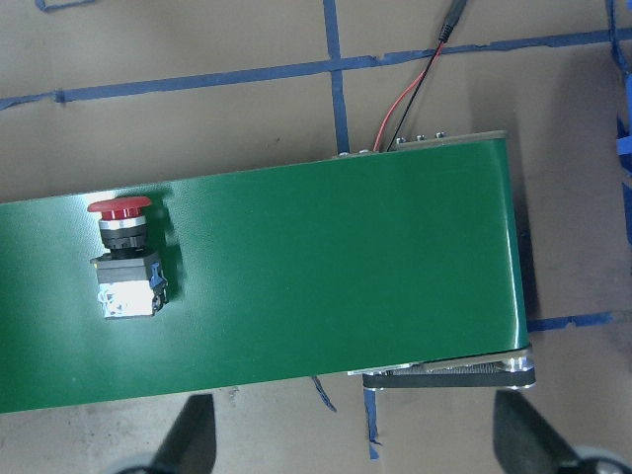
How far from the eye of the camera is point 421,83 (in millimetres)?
383

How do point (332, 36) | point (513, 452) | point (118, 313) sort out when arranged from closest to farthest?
point (513, 452) → point (118, 313) → point (332, 36)

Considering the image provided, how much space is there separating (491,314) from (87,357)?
0.29 m

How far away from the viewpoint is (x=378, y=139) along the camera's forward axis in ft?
1.27

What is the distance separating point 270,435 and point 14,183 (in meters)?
0.31

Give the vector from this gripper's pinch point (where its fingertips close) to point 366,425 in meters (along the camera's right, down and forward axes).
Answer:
(0.031, 0.107, 0.242)

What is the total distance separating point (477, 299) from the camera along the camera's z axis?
326 millimetres

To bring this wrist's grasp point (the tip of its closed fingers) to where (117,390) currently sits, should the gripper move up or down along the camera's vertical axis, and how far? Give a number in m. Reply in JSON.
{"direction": "down", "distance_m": 0.053}

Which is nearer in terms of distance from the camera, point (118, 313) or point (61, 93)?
point (118, 313)

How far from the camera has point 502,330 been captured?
1.067 ft

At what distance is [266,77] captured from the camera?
38.9cm

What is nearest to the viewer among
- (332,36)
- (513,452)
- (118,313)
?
(513,452)

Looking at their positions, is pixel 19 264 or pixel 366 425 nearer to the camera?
pixel 19 264

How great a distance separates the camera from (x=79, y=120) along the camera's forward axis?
391 mm

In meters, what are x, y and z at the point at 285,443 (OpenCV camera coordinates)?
(-0.028, 0.181, 0.403)

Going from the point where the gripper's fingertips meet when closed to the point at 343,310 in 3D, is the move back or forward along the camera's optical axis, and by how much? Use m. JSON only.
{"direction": "forward", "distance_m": 0.168}

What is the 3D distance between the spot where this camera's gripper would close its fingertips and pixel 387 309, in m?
0.17

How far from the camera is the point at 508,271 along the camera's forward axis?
1.068 ft

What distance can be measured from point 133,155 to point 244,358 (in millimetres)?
199

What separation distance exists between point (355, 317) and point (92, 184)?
25.1cm

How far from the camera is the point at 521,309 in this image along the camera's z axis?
32.6 cm

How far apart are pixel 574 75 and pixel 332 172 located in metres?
0.24

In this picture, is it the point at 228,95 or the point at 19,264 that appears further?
the point at 228,95

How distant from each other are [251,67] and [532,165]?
0.830 ft

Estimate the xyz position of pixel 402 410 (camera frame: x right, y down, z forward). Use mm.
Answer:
(74, 151, 401)

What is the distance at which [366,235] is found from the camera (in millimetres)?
325

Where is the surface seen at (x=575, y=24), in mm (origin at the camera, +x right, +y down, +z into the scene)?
(217, -180, 386)
